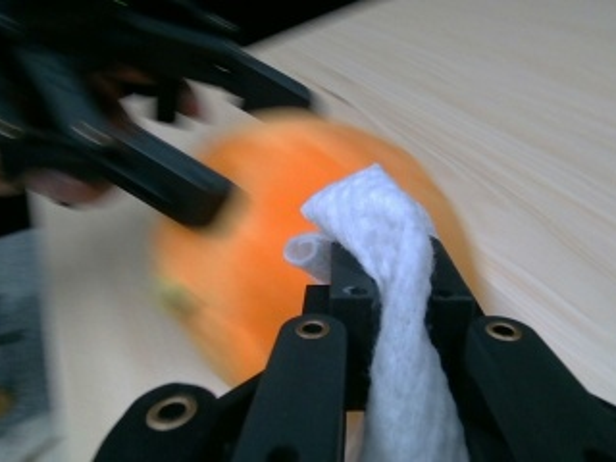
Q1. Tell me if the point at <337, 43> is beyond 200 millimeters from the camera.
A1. Yes.

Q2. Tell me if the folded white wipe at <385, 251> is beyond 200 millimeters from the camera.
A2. No.

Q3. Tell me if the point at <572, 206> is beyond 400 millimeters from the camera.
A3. No.

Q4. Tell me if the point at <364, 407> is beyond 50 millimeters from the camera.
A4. Yes.

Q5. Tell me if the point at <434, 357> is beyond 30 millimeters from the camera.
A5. Yes.

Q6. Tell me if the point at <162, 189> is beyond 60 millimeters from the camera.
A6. Yes.

